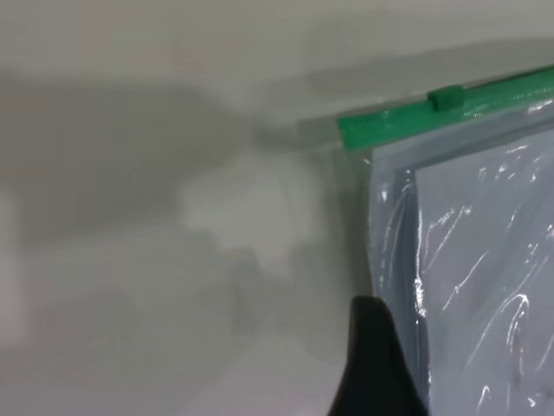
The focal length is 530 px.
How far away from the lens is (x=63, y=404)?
0.156 meters

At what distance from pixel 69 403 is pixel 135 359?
0.021 m

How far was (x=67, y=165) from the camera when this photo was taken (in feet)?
0.506

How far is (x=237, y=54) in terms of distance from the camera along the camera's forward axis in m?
0.172

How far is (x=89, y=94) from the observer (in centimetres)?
15.6

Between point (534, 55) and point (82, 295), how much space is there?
191mm

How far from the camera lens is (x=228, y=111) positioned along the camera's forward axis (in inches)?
6.75

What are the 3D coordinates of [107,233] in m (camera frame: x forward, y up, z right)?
(0.159, -0.006, -0.052)

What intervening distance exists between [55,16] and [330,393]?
0.150 meters

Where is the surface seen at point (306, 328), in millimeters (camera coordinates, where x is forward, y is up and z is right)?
(184, -40, 8)

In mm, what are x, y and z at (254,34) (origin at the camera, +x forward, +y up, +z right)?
(174, 59, -9)

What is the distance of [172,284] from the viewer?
166 millimetres

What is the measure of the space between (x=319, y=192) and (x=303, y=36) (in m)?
0.053

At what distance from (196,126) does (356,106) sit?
58 mm

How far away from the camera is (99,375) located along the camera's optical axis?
6.26 inches

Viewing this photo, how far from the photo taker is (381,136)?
0.578 ft

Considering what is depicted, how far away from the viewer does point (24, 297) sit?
0.151 m

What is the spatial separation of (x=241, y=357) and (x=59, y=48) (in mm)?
110
